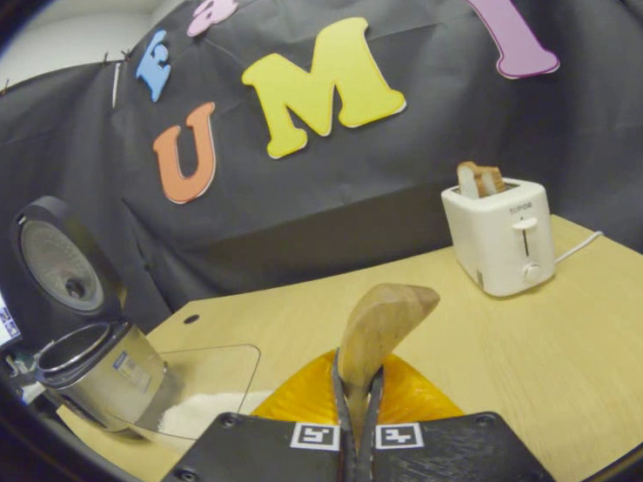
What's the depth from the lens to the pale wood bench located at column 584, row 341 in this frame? 19.9 centimeters
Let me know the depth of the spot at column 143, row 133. 89.4 centimeters
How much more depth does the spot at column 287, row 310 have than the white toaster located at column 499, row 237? 24.7 centimeters
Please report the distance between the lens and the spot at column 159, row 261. 101.0 centimeters
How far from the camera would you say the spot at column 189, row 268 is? 95.1 centimeters
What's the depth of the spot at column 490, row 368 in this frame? 24.4 centimeters
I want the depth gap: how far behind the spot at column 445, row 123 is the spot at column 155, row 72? 31.7 centimeters
